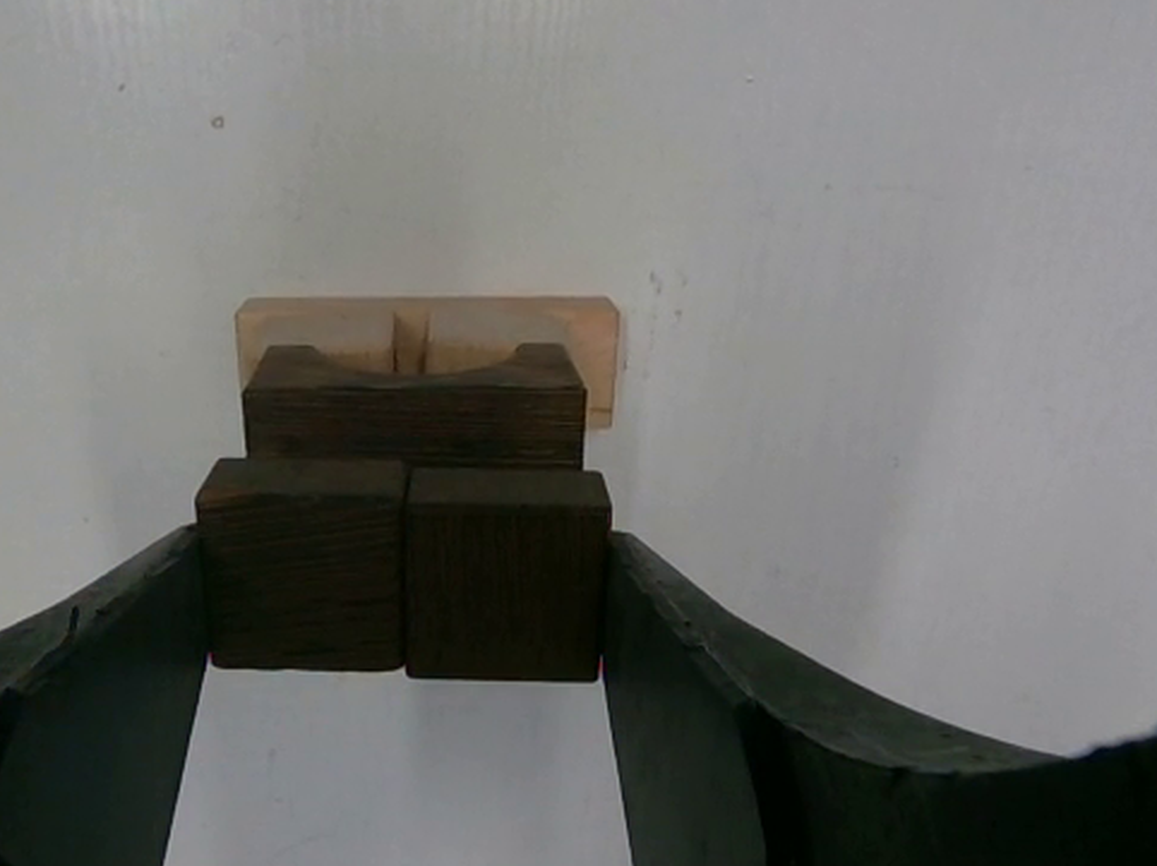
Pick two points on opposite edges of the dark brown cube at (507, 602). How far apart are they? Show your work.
Physical size: about 3.1 cm
Opposite edges: (507, 471), (507, 677)
Apparent size = 677 - 471 = 206 px
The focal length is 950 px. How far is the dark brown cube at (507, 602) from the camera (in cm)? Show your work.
Distance from the camera = focal length * physical size / apparent size = 950 * 3.1 / 206 = 14.3 cm
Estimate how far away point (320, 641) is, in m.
0.141
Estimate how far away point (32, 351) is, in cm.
23.6
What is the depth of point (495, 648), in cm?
14.1
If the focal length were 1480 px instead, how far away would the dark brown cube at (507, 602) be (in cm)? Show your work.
Distance from the camera = focal length * physical size / apparent size = 1480 * 3.1 / 206 = 22.3 cm
